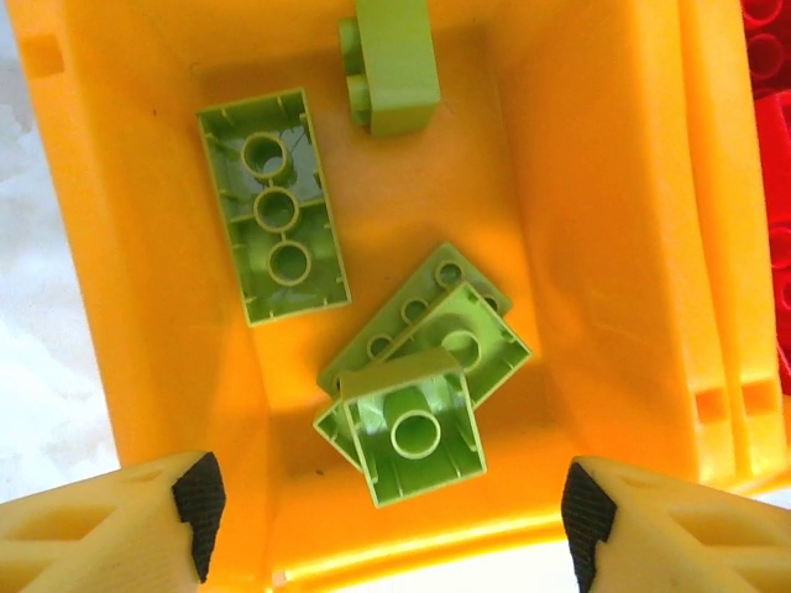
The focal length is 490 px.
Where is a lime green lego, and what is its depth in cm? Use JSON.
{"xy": [260, 141], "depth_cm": 13.9}
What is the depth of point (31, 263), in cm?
16.1
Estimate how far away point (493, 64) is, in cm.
16.1
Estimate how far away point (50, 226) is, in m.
0.160
